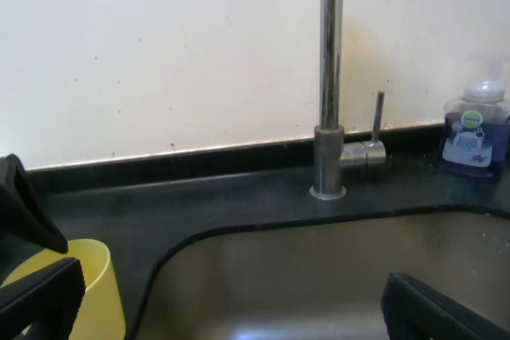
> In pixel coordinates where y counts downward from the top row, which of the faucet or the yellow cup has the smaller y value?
The faucet
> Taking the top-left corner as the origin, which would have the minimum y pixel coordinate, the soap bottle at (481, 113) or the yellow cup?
The soap bottle
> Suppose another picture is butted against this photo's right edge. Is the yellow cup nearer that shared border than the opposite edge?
No
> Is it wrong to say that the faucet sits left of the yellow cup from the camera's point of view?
Yes
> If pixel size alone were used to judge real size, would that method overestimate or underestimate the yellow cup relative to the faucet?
Overestimate
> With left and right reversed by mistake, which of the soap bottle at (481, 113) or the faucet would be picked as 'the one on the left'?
The soap bottle
